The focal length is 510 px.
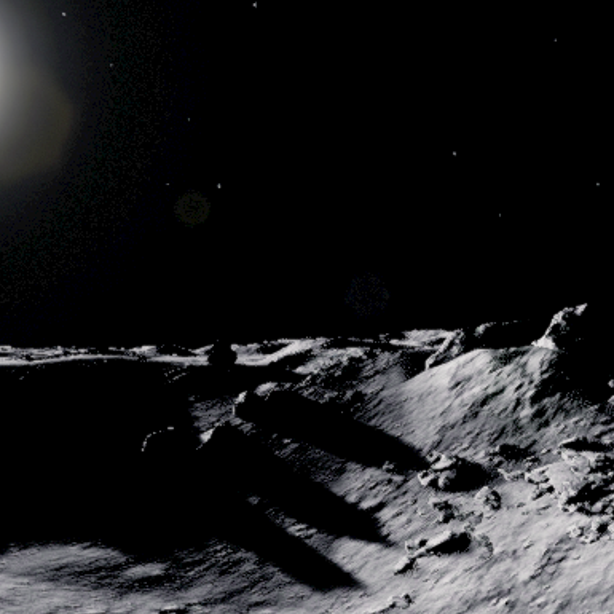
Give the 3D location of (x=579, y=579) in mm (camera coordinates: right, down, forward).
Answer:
(9178, 9207, 19490)

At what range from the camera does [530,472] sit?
26.5 metres

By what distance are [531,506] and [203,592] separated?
14.7 metres

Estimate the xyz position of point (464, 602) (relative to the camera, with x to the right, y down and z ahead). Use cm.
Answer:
(551, 1047, 2020)

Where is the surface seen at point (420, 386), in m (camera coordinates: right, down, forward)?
(8.23, 5.85, 39.83)

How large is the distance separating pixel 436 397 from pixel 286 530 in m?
14.6

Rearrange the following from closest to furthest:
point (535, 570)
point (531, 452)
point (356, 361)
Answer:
point (535, 570), point (531, 452), point (356, 361)

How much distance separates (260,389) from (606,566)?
3352 centimetres

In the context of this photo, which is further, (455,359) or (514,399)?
(455,359)

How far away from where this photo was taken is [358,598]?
72.2 feet

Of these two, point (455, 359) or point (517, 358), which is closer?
point (517, 358)

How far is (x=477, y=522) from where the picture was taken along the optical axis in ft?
80.4

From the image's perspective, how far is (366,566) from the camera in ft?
78.2

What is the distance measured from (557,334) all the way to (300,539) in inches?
905

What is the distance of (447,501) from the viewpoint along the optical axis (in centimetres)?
2679

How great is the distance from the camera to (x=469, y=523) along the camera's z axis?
80.5 feet

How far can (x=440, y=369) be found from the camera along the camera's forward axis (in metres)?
41.0

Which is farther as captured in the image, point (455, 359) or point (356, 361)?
point (356, 361)

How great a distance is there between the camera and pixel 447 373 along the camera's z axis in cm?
3985

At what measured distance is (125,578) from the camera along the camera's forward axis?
2438cm

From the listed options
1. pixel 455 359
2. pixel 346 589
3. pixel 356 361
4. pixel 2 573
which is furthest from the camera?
pixel 356 361

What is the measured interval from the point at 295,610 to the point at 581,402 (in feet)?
63.8

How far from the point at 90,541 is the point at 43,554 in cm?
231
